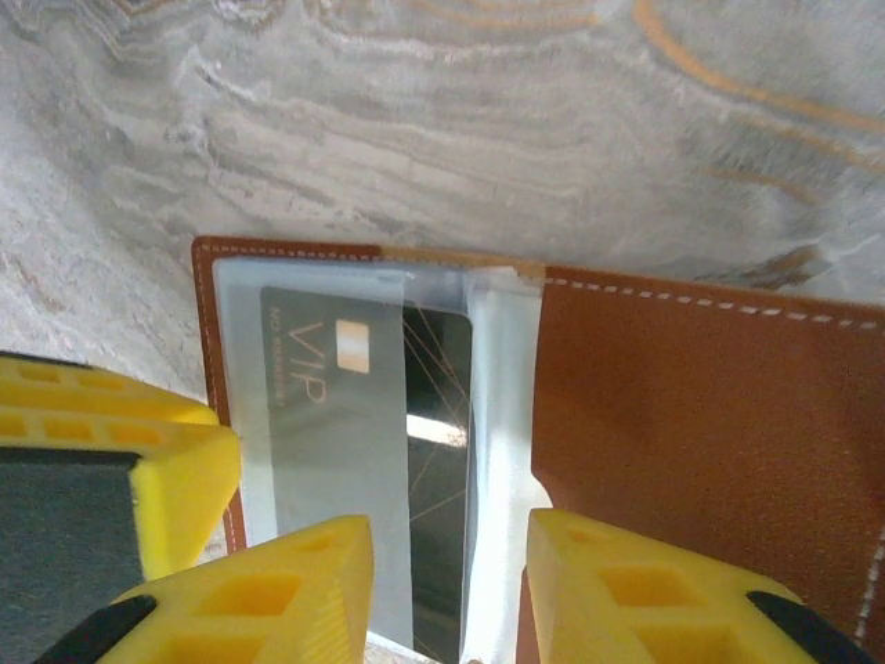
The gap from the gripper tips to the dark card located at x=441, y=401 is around 2.7 centimeters.
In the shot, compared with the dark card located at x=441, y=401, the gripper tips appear lower.
